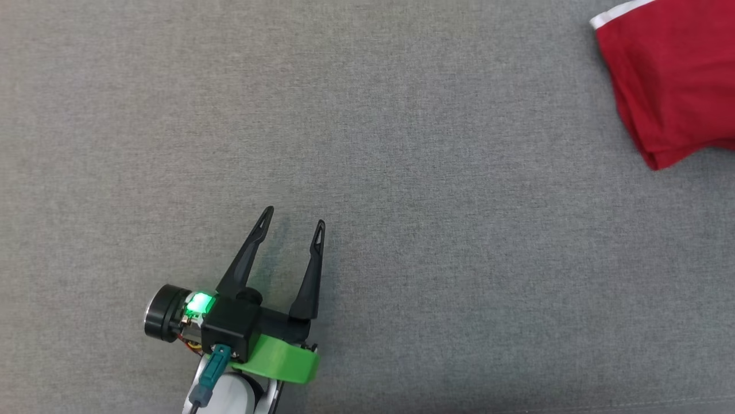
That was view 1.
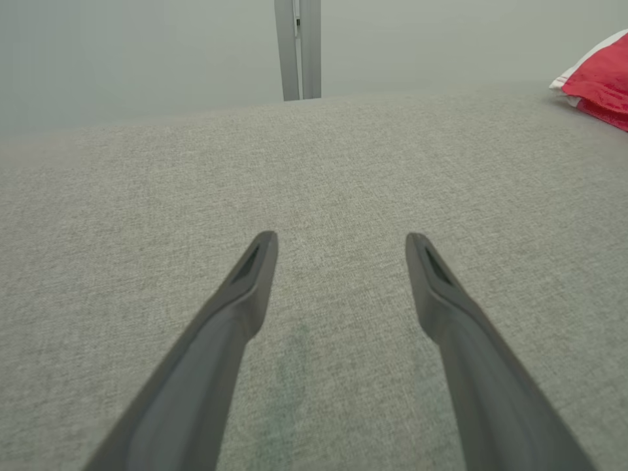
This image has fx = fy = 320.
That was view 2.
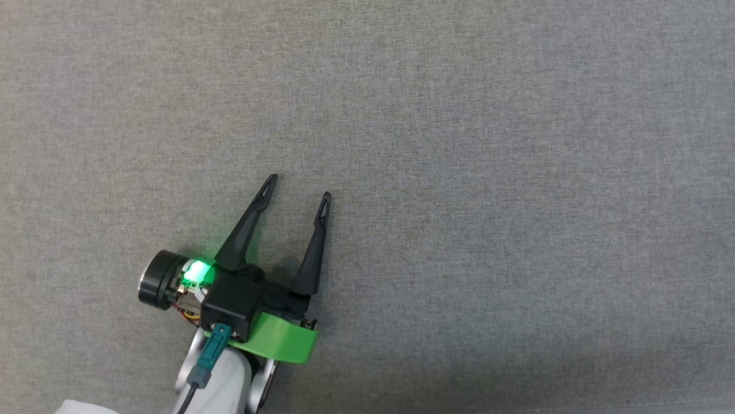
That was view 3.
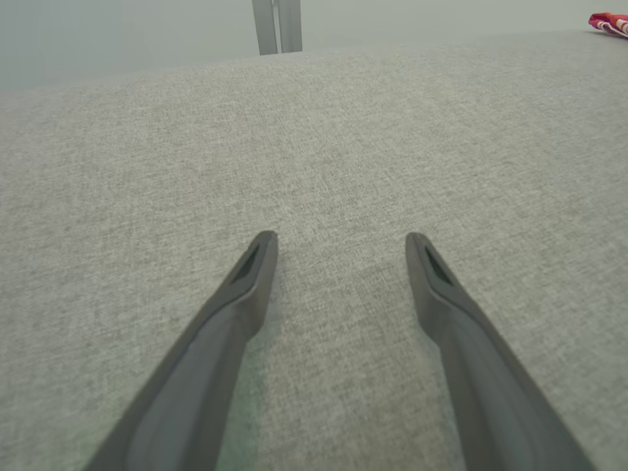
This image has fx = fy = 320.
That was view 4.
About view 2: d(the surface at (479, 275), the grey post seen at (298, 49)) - 0.58 meters.
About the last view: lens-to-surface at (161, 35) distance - 0.50 meters.
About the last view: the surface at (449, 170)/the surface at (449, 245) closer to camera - The surface at (449, 245).
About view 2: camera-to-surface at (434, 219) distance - 0.18 meters.
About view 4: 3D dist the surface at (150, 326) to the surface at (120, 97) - 0.18 meters.
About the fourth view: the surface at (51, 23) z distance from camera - 0.45 meters.
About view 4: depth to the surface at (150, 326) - 0.10 meters.
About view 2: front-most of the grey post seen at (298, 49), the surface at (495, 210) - The surface at (495, 210).
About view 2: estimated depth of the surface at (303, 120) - 0.29 meters.
